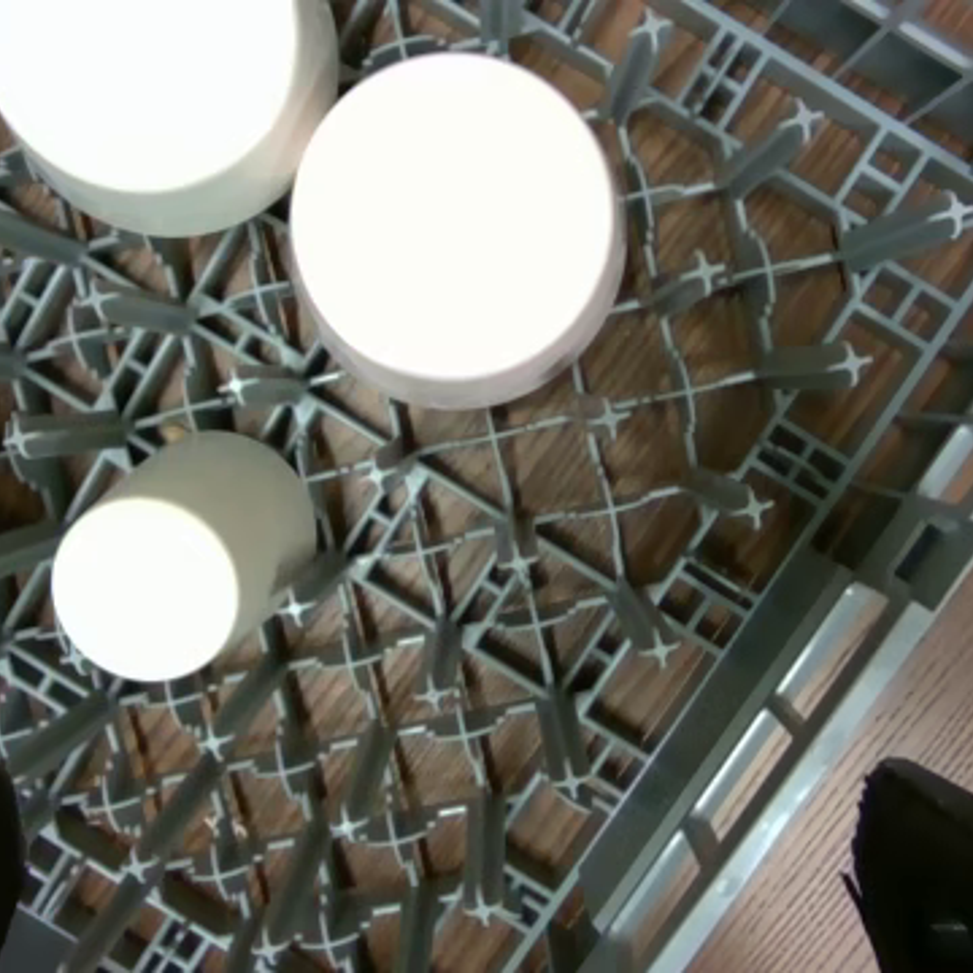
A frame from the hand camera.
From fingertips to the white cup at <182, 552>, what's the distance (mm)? 179 millimeters.
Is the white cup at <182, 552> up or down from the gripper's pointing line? Down.
